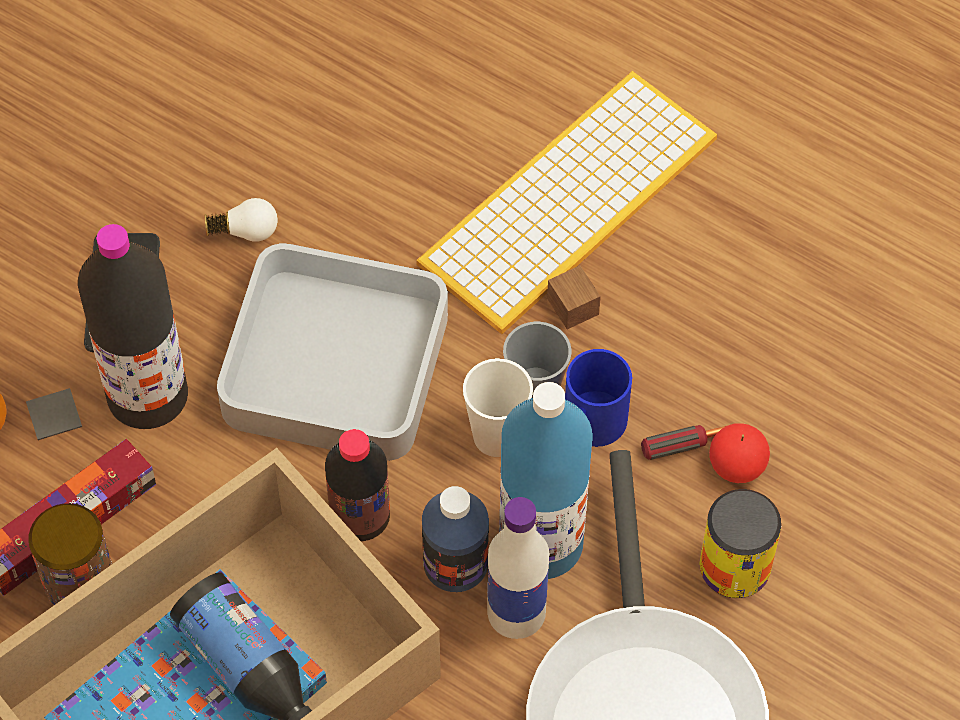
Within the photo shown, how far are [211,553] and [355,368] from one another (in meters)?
0.274

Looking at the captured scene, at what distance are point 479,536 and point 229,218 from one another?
20.03 inches

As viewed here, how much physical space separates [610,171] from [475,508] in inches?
20.06

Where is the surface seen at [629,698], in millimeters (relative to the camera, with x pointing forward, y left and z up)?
(2572, -151, -341)

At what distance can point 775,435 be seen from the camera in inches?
107.37

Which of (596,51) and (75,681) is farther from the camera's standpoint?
(596,51)

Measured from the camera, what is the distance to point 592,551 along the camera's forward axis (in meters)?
2.658

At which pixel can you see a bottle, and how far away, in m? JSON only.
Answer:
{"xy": [549, 470], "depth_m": 2.437}

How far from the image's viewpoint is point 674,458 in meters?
2.713

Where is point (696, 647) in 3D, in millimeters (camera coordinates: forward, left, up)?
(2583, -219, -291)

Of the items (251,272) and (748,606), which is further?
(251,272)

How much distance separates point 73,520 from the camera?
255.2cm

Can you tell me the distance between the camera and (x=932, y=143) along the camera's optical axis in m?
2.917

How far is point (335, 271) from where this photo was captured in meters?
2.800

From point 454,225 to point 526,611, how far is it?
512 millimetres

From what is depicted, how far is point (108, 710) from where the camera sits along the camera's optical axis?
253.5 cm

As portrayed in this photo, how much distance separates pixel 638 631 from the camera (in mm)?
2590

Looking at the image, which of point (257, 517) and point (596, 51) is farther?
point (596, 51)
